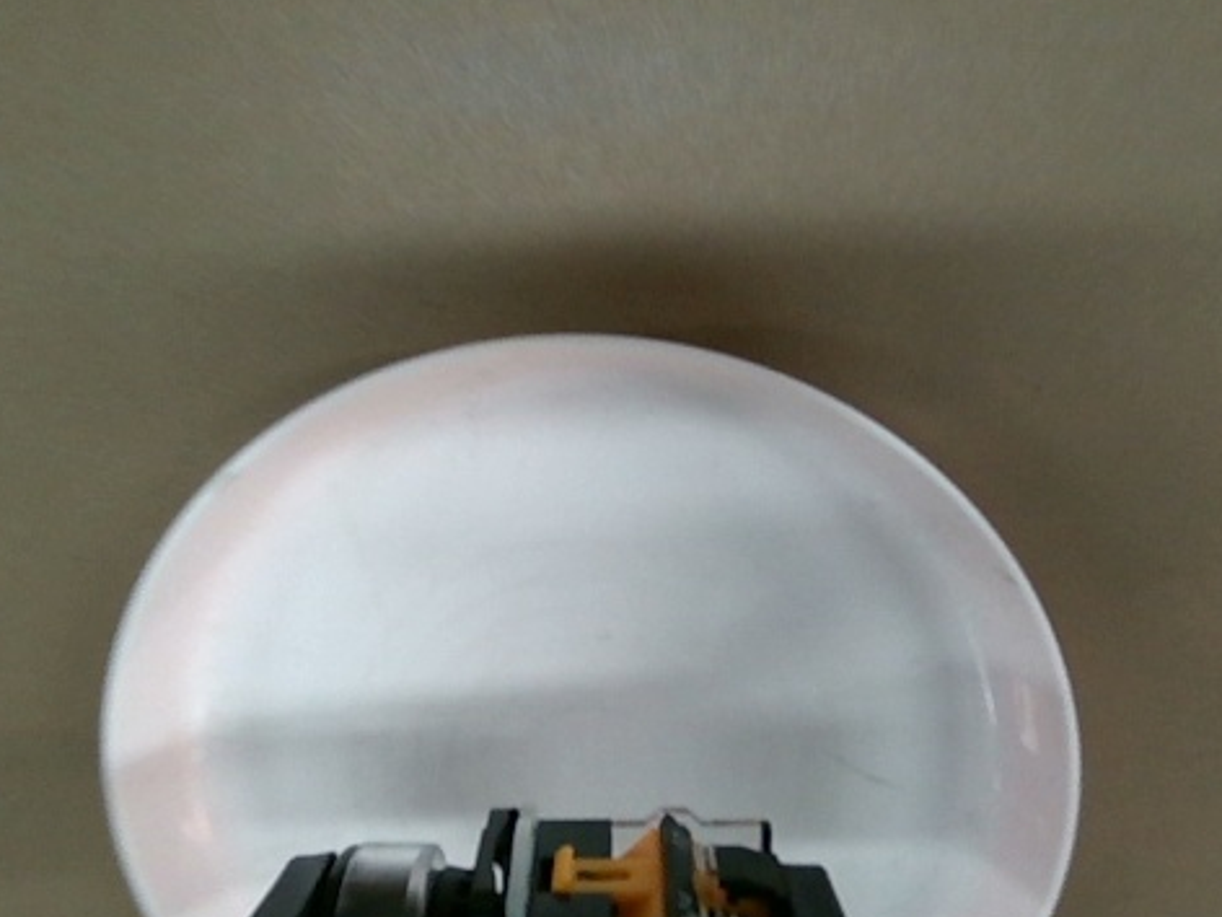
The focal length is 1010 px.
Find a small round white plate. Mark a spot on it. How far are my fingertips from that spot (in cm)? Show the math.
Where the fingertips would meet: at (567, 908), depth ≈ 16.4 cm
Small round white plate: at (560, 576), depth ≈ 19.5 cm
Ahead = object depth - fingertip depth = 19.5 - 16.4 = 3.1 cm
Right of the fingertips ≈ -0.3 cm
Down from the fingertips ≈ -5.3 cm
Straight-line distance = √(ahead² + right² + down²) = √(3.1² + (-0.3)² + (-5.3)²) = 6.1 cm
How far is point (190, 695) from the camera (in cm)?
20.0
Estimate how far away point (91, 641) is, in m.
0.207
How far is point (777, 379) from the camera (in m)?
0.168
